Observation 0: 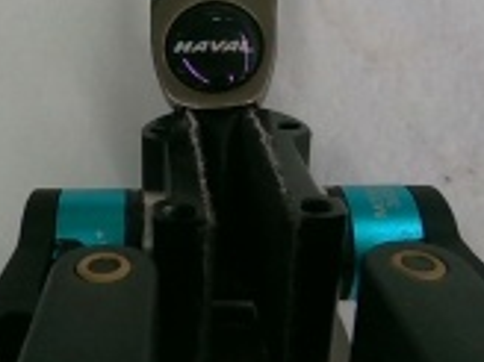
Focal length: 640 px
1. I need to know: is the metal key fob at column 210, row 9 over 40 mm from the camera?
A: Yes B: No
A: Yes
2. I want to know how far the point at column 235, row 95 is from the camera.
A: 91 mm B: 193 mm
A: 91 mm
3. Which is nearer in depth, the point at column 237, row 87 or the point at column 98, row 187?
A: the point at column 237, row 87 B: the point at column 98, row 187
A: the point at column 237, row 87
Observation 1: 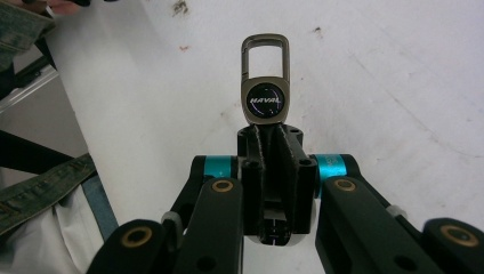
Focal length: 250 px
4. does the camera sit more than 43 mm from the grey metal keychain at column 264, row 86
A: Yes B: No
A: Yes
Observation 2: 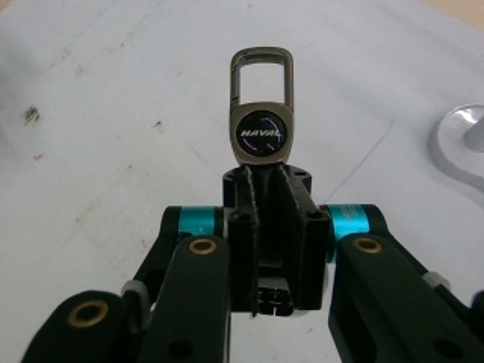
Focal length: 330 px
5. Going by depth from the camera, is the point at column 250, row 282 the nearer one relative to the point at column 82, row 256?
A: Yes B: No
A: Yes
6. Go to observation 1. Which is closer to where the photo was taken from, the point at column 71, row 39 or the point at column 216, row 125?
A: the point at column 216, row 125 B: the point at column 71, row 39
A: the point at column 216, row 125
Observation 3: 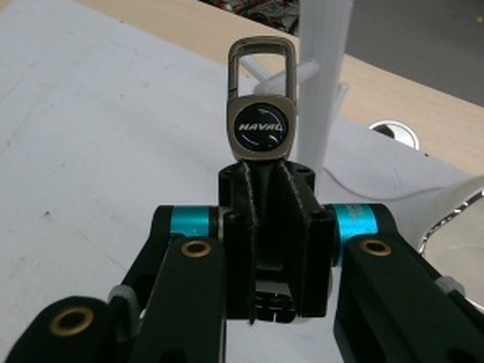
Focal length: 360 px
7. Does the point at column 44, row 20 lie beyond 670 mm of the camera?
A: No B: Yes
A: No
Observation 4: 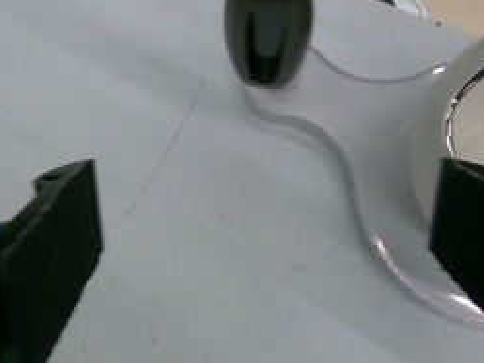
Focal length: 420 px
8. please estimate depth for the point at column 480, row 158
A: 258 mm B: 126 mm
A: 258 mm
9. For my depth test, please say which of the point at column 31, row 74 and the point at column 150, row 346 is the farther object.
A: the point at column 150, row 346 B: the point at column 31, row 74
B: the point at column 31, row 74
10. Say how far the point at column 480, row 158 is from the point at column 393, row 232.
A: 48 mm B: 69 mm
B: 69 mm
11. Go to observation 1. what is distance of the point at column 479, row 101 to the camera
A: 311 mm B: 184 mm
B: 184 mm
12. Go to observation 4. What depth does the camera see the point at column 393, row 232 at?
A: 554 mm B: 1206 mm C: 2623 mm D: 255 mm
D: 255 mm
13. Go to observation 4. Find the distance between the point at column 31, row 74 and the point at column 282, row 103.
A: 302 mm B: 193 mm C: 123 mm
B: 193 mm
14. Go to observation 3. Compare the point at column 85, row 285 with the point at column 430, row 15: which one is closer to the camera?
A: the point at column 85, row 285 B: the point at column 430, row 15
A: the point at column 85, row 285
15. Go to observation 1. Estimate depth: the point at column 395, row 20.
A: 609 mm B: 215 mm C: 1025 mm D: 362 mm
B: 215 mm
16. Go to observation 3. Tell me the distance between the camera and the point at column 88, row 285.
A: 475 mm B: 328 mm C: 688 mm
B: 328 mm
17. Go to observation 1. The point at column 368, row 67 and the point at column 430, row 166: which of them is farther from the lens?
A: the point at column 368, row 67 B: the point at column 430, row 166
A: the point at column 368, row 67
